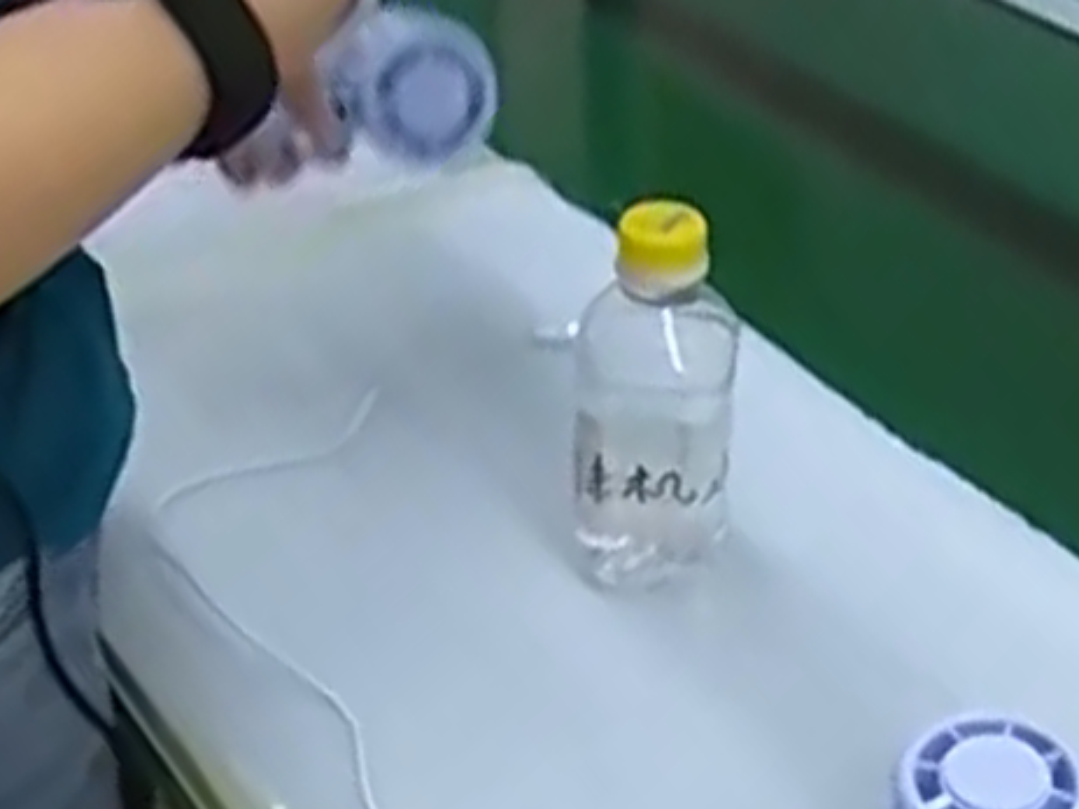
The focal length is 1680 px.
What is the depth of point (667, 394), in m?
0.583
